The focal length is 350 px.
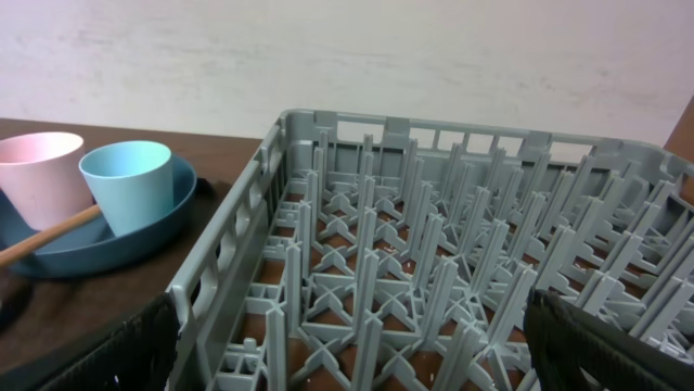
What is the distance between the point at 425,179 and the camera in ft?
1.498

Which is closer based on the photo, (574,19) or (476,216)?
(476,216)

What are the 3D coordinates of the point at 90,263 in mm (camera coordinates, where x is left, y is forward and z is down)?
(211, 291, 58)

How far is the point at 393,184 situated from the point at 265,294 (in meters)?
0.233

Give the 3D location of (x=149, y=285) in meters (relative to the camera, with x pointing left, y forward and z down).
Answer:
(0.173, 0.311, 0.081)

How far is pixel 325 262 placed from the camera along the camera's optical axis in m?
0.329

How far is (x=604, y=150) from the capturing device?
16.79 inches

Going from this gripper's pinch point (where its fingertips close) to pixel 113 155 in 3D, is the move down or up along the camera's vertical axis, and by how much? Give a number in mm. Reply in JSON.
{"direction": "up", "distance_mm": 72}

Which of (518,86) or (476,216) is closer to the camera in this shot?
(476,216)

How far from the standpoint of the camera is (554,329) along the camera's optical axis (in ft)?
0.250

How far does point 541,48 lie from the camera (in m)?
0.527

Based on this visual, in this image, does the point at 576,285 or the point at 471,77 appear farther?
the point at 471,77

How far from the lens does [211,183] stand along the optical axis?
18.30 inches

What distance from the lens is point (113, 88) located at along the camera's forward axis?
22.83 inches

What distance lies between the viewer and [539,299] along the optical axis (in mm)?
85

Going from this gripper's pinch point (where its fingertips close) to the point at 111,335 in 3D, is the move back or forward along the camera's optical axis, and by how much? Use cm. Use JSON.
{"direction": "back", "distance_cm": 2.2}

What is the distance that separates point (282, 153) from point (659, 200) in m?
0.390

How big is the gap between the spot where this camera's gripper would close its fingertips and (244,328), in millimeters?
205

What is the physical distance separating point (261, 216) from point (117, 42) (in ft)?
1.413

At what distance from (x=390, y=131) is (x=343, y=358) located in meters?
0.276

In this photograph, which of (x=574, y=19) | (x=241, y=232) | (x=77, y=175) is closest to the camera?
(x=241, y=232)

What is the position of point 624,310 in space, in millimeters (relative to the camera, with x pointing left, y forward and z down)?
(-243, 302, 101)

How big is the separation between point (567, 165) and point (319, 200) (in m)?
0.310

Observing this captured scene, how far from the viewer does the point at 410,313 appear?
0.960 feet

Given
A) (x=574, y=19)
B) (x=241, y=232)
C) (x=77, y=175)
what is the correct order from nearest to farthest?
(x=241, y=232), (x=77, y=175), (x=574, y=19)

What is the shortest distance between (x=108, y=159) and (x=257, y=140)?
0.282m

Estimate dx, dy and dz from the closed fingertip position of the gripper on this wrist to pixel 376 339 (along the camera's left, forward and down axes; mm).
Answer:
(-19, 109, 50)
